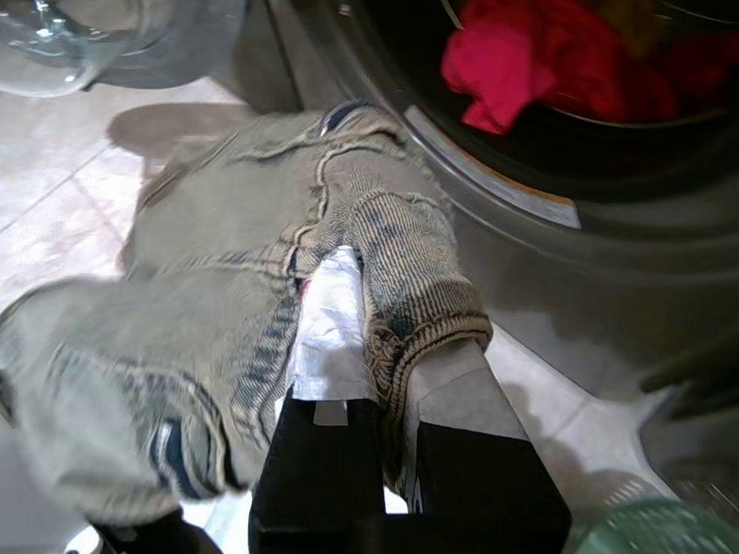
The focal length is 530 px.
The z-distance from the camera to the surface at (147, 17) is 58 centimetres.
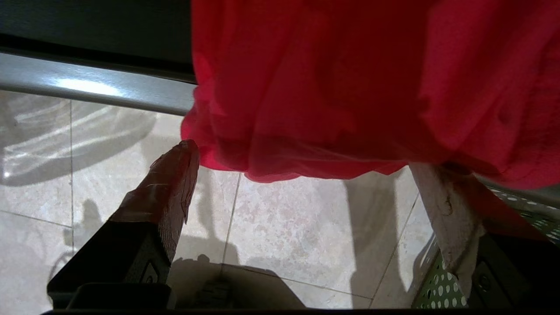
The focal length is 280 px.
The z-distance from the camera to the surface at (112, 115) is 53 centimetres.
